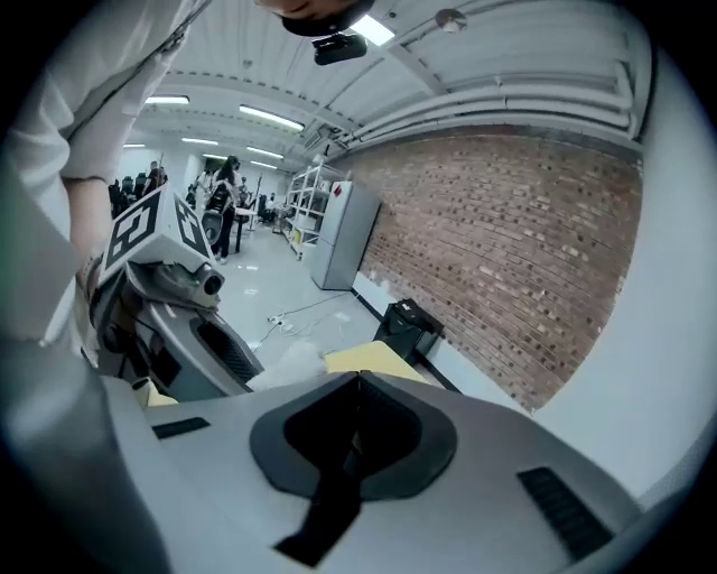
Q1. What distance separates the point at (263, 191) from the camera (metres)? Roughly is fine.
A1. That's 5.05 metres.

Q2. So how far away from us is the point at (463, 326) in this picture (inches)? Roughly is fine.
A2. 54 inches from the camera.

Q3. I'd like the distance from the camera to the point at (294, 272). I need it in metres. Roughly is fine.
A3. Roughly 2.73 metres from the viewpoint.

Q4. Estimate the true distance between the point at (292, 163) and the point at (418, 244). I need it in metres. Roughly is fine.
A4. Roughly 5.96 metres.

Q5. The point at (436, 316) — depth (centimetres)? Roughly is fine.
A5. I'd estimate 161 centimetres.

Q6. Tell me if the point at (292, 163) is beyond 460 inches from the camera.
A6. No

